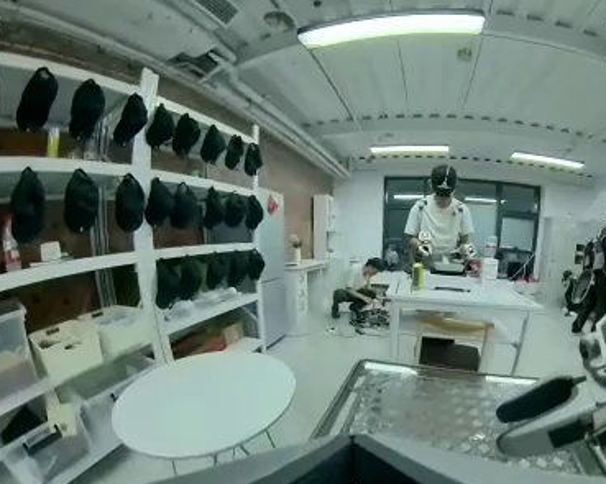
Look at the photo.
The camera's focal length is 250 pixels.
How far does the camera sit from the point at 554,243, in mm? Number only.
3340

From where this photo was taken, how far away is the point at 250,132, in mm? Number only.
3041

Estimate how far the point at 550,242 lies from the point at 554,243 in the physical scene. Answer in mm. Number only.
78

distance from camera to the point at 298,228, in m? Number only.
4.096

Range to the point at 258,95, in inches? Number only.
95.9

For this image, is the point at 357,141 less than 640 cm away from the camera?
yes

